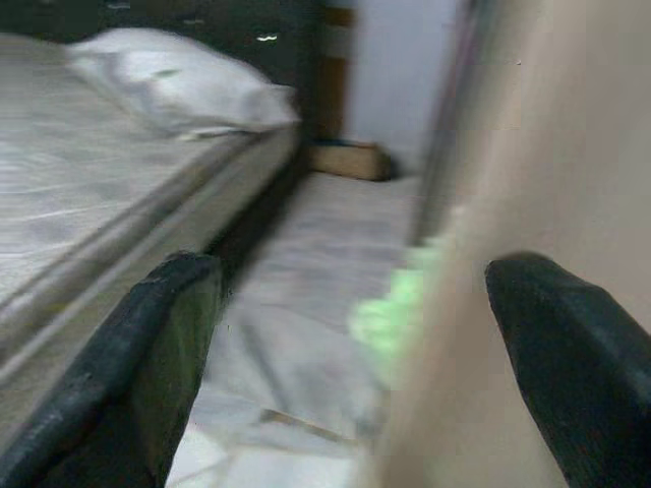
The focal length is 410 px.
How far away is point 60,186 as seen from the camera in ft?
2.617

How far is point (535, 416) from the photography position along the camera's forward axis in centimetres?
8.2

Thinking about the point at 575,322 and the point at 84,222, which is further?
the point at 84,222

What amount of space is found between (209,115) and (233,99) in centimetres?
8.2

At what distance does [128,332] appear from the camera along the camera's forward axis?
0.063 m

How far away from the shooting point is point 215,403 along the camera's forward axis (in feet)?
2.980

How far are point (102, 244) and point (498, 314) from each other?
0.719m

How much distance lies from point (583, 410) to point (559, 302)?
0.018 meters

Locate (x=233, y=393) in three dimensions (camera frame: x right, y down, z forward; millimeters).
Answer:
(-206, 341, 930)

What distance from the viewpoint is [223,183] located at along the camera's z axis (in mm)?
1004

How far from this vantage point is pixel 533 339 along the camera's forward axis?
0.082 m

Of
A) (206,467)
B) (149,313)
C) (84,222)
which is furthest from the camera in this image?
(206,467)

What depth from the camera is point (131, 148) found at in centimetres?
93.5

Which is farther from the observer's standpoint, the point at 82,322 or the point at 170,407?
the point at 82,322

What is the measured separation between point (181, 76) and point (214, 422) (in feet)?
2.578

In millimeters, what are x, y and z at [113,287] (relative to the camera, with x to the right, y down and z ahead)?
(-359, 78, 704)

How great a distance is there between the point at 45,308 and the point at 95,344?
65.4 centimetres

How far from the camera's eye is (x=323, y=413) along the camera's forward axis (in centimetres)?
91.2

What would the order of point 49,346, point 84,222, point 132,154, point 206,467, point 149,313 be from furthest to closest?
point 132,154, point 206,467, point 84,222, point 49,346, point 149,313

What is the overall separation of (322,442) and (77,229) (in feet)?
2.042

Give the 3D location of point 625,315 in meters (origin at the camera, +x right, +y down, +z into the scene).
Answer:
(0.049, 0.012, 0.068)

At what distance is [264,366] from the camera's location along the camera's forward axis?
39.09 inches

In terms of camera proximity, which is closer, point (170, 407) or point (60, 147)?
point (170, 407)
